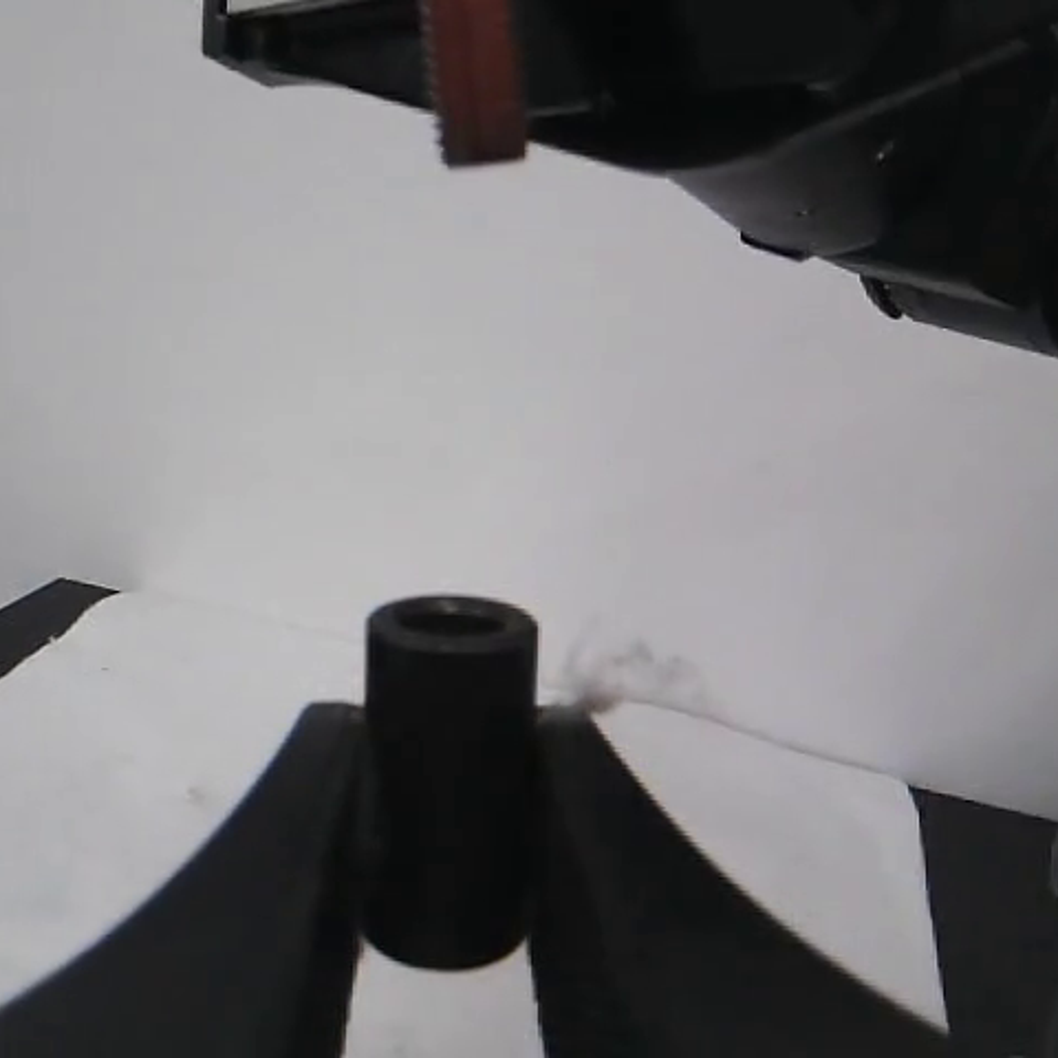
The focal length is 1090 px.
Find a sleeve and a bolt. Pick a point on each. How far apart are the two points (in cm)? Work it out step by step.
Sleeve: at (455, 660), depth: about 10.2 cm
Bolt: at (477, 84), depth: about 9.8 cm
Difference in the image plane: about 5.2 cm
Depth difference = 10.2 - 9.8 = 0.4 cm
Total distance = sqrt(difference in the image plane^2 + depth difference^2) = sqrt(5.2^2 + 0.4^2) = 5.2 cm
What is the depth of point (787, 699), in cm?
68.8
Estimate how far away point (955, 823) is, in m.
0.650
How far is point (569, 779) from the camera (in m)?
0.098
